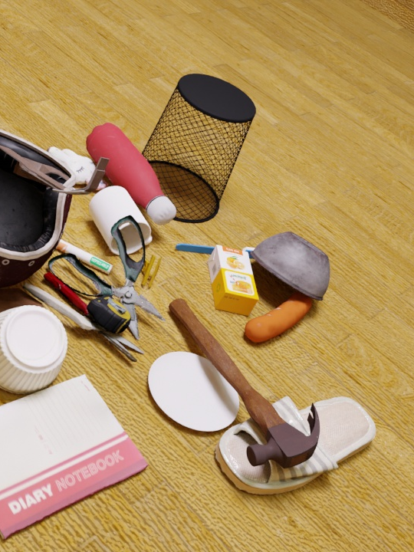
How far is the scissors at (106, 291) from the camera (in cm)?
106.3
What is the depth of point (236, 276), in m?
1.149
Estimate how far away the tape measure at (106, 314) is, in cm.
100.7
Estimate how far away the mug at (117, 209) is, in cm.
117.5
